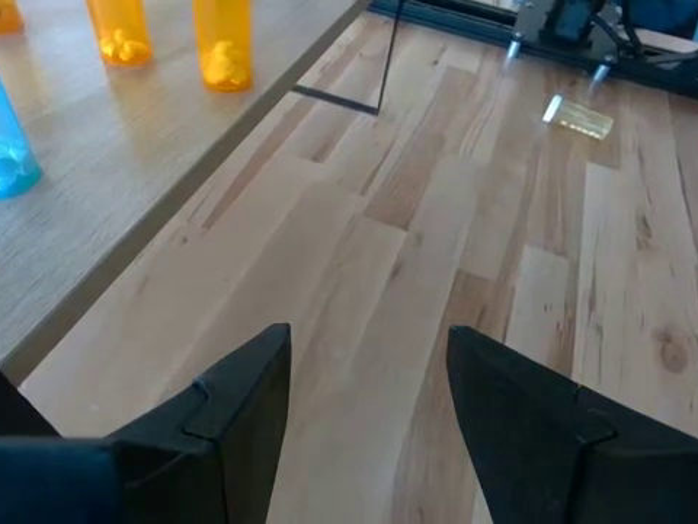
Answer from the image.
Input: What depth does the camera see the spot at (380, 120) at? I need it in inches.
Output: I'd say 18.7in.
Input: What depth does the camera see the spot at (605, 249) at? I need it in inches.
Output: I'd say 15.3in.
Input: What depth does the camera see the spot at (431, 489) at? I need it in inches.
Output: I'd say 9.9in.
